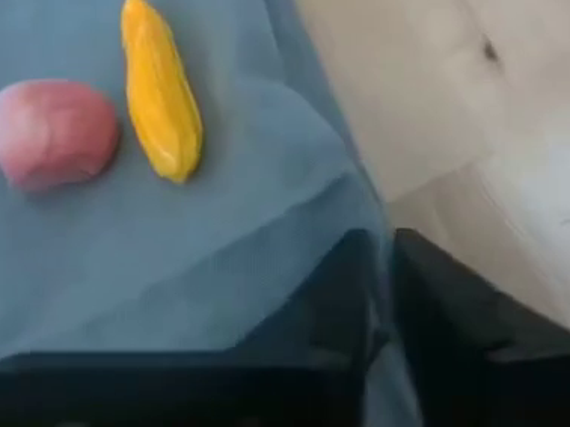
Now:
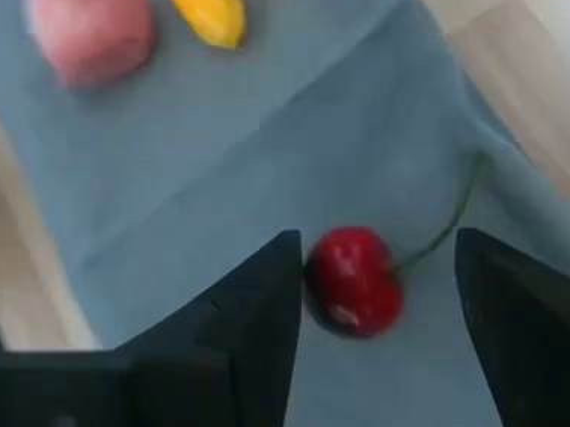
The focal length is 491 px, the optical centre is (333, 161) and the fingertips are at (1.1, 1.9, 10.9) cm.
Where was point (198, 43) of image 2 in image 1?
[150, 168]
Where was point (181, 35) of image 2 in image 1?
[138, 156]
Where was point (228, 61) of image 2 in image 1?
[175, 191]
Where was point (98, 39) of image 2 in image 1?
[50, 151]
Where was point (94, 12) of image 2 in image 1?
[53, 125]
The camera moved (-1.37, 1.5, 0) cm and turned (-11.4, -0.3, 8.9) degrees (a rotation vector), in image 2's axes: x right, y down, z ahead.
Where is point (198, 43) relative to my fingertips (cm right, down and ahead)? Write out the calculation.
In image 1: (150, 168)
Lens distortion: small
Without the rotation = (150, 168) rotated by (11.4, 0.3, -8.9) degrees = (147, 98)
Disparity in y = 98 - 43 = 55 px
Pixels from centre = 98 - 161 = -63 px
Depth = (focal length * move down - pixels from centre * move ahead) / disparity = (491 * 1.5 - (-63) * 0) / 55 = (736.5 - 0) / 55 = 736.5 / 55 = 13.4 cm
Right of the camera = (x - centre x) * depth / focal length = (198 - 333) * 13.4 / 491 = -3.7 cm
Down from the camera = (y - centre y) * depth / focal length = (43 - 161) * 13.4 / 491 = -3.2 cm
Offset = (right, down, depth) - fingertips = (-3.7, -3.2, 13.4) - (1.1, 1.9, 10.9) = (-4.8, -5.1, 2.5) cm
Is that point where the fingertips would close? no
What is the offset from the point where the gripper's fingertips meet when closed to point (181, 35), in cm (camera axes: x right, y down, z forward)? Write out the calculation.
In image 1: (138, 156)
Lens distortion: small
Without the rotation = (138, 156) rotated by (11.4, 0.3, -8.9) degrees = (132, 88)
Disparity in y = 88 - 35 = 53 px
Pixels from centre = 88 - 161 = -73 px
Depth = (focal length * move down - pixels from centre * move ahead) / disparity = (491 * 1.5 - (-73) * 0) / 53 = (736.5 - 0) / 53 = 736.5 / 53 = 13.9 cm
Right of the camera = (x - centre x) * depth / focal length = (181 - 333) * 13.9 / 491 = -4.3 cm
Down from the camera = (y - centre y) * depth / focal length = (35 - 161) * 13.9 / 491 = -3.6 cm
Offset = (right, down, depth) - fingertips = (-4.3, -3.6, 13.9) - (1.1, 1.9, 10.9) = (-5.4, -5.5, 3.0) cm
Is that point where the fingertips would close? no
